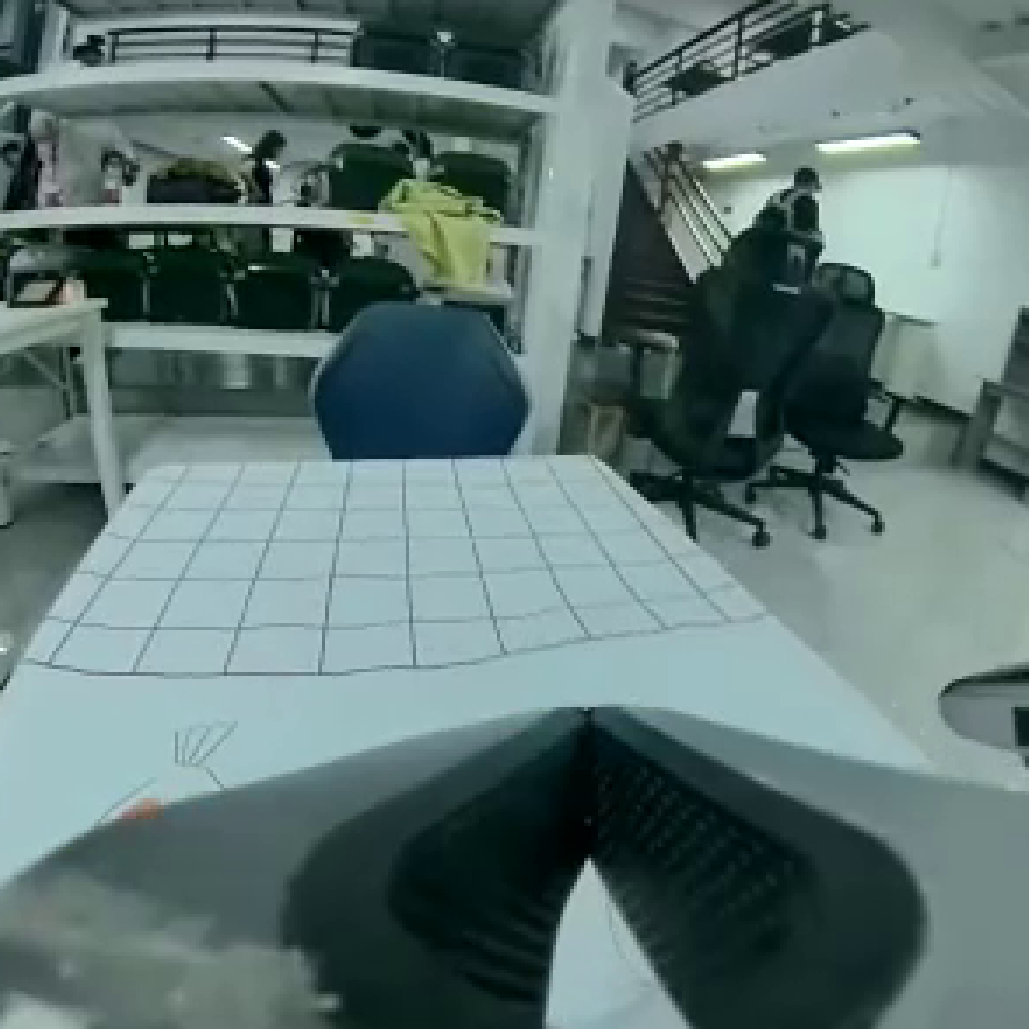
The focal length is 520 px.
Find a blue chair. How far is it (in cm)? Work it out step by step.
Pixel: (425, 386)
Edge pixels: (312, 379), (518, 374)
Size in pixels = √((518 - 312)² + (379 - 374)²) = 206 px
Physical size ≈ 41.5 cm
Distance from the camera = focal length × physical size / size in pixels = 520 × 41.5 / 206 = 104.8 cm
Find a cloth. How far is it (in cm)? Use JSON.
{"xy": [449, 229], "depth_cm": 146.0}
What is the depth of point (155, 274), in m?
1.395
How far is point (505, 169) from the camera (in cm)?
163.3
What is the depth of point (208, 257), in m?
1.450
